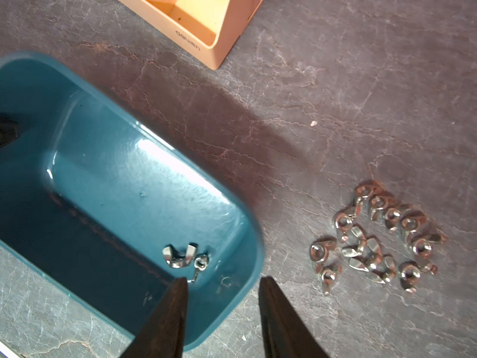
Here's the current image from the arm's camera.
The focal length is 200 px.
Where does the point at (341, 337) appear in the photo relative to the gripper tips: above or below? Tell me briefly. In the photo, the point at (341, 337) is below the gripper tips.
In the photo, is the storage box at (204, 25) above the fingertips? Yes.
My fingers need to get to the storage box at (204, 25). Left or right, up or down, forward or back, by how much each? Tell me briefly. 0.8 inches to the left, 5.1 inches up and 8.6 inches forward, gripper frame.
